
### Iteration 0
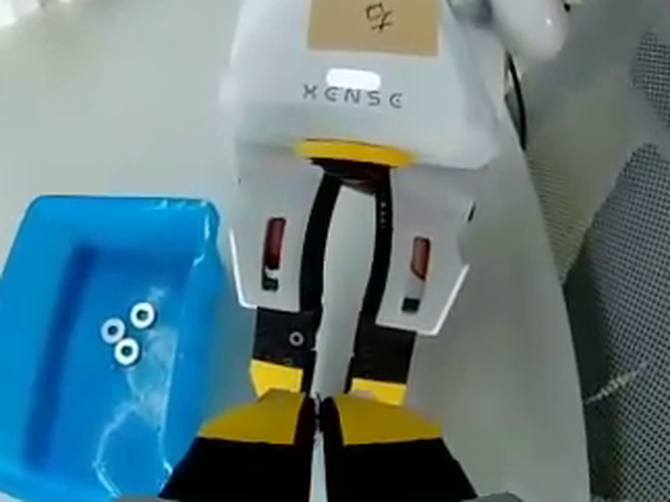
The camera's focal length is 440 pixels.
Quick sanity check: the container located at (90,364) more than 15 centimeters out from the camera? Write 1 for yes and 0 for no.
1
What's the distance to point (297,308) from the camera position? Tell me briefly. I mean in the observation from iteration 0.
About 15.8 centimeters from the camera.
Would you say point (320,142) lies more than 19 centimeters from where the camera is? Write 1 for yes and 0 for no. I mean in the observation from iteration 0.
0

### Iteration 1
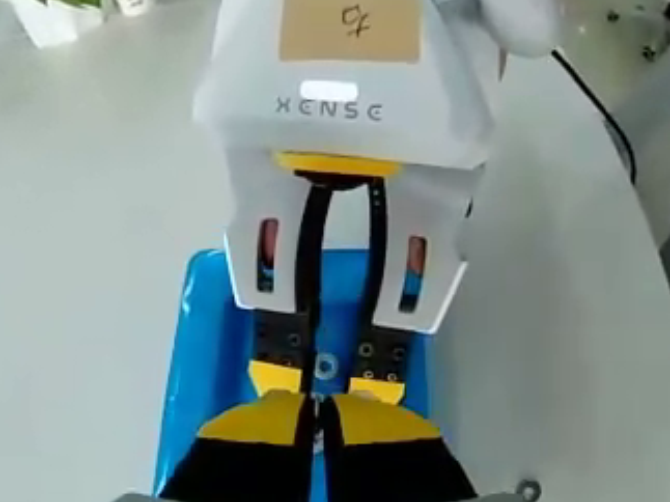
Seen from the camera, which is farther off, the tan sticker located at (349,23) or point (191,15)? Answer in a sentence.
The more distant is point (191,15).
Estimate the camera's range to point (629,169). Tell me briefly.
32.3 centimeters.
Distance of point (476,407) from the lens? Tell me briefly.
Around 23.3 centimeters.
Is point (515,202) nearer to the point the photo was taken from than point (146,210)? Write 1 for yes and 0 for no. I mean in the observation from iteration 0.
0
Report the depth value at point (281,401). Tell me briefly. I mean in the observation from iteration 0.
Close to 11.4 centimeters.
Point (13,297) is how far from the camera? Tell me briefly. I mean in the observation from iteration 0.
Close to 19.4 centimeters.
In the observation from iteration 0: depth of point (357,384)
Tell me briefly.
Maybe 15.9 centimeters.
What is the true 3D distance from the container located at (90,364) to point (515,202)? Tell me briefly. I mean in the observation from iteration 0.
Looks like 29.3 centimeters.
